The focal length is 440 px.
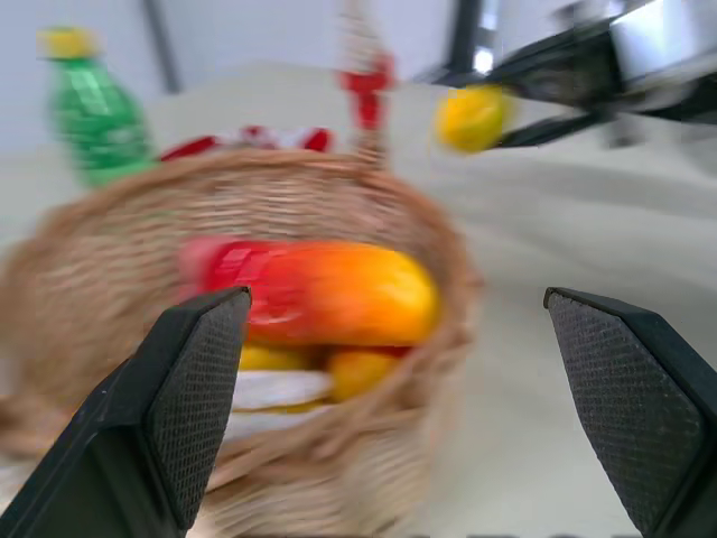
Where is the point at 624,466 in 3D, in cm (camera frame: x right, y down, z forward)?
(4.5, 3.3, 7.5)

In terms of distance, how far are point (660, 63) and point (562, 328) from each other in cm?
18.7

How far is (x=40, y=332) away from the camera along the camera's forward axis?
0.639 ft

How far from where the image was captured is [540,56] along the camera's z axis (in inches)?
9.66

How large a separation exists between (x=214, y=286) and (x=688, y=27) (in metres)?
0.250

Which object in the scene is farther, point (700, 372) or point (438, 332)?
point (438, 332)

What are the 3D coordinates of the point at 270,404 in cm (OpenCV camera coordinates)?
(-3.7, 5.6, 18.6)

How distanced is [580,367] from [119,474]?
0.275ft

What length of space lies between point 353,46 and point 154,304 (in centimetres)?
19.0

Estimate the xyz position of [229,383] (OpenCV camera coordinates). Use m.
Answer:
(-0.026, 0.023, 0.090)

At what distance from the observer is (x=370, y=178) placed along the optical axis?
244 mm

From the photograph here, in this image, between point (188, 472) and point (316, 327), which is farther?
point (316, 327)

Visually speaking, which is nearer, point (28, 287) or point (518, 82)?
point (28, 287)

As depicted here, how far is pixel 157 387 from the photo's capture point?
0.062 m

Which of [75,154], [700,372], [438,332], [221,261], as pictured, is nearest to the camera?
[700,372]

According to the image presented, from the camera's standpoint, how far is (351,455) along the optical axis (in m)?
0.130

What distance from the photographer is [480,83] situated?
272 mm

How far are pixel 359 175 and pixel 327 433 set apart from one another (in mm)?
160

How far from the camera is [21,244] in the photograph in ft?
0.624

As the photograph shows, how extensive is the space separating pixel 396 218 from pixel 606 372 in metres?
0.171

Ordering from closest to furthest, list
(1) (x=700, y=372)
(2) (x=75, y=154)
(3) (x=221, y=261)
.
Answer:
(1) (x=700, y=372) → (3) (x=221, y=261) → (2) (x=75, y=154)

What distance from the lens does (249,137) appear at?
1.598 ft

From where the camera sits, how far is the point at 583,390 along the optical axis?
0.292ft
